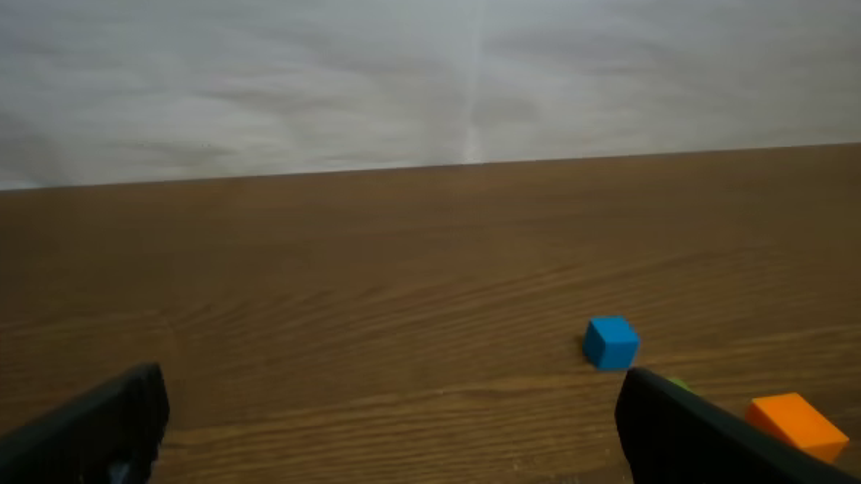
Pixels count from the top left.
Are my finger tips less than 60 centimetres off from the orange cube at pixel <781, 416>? Yes.
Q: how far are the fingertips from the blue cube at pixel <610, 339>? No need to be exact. 12 inches.
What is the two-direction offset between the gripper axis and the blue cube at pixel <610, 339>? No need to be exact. Right 6 inches, down 6 inches.
